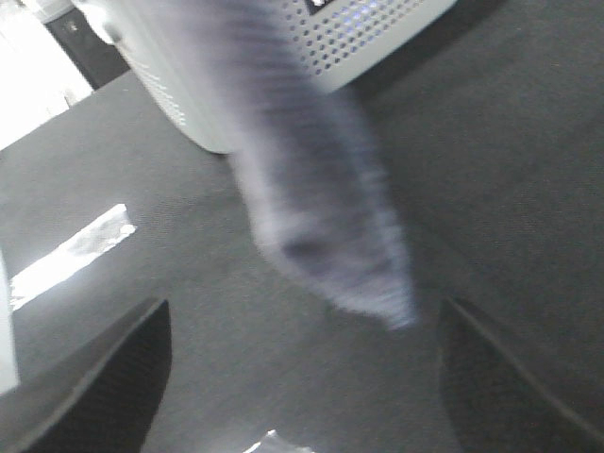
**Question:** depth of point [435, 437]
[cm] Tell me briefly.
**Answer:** From where the picture was taken, point [435, 437] is about 25.3 cm away.

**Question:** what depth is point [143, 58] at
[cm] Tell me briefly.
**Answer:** In this image, the depth of point [143, 58] is roughly 40.6 cm.

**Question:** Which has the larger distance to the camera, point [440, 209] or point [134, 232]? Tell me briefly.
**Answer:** From the camera's viewpoint, the farther of point [440, 209] and point [134, 232] is point [134, 232].

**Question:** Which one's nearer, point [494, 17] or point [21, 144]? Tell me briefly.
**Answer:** Between point [494, 17] and point [21, 144], the one that comes first in depth is point [494, 17].

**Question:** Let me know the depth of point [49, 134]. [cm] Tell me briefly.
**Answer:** The distance from the camera to point [49, 134] is 65.6 cm.

